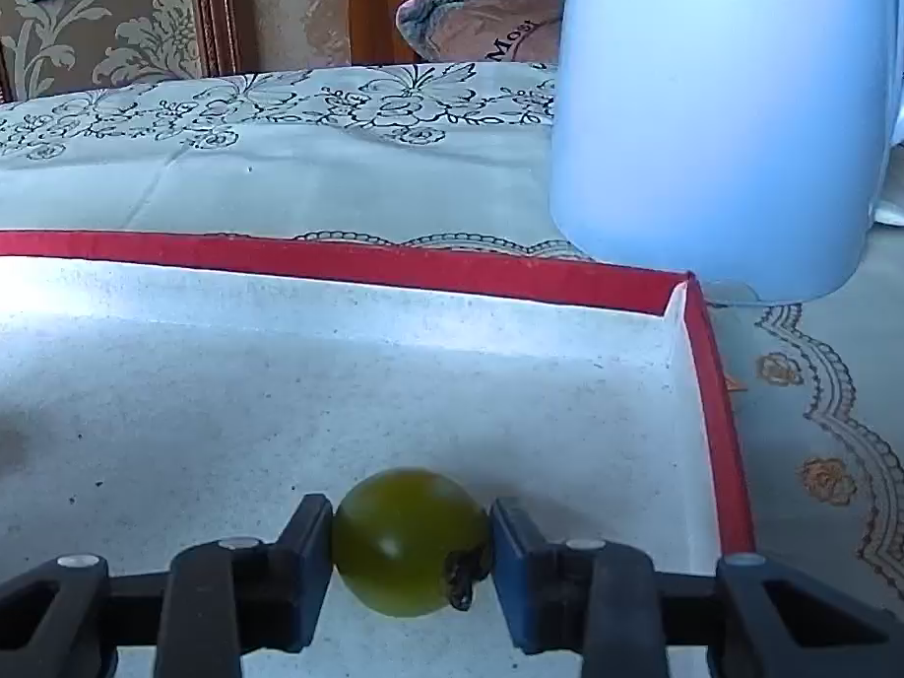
Question: Looking at this photo, what's the depth of the small green round fruit @ (404, 542)?
1: 12.7 cm
2: 18.5 cm
Answer: 1

Question: How far should the jaws open to grab the small green round fruit @ (404, 542)?
1: 2.4 cm
2: 3.8 cm
Answer: 1

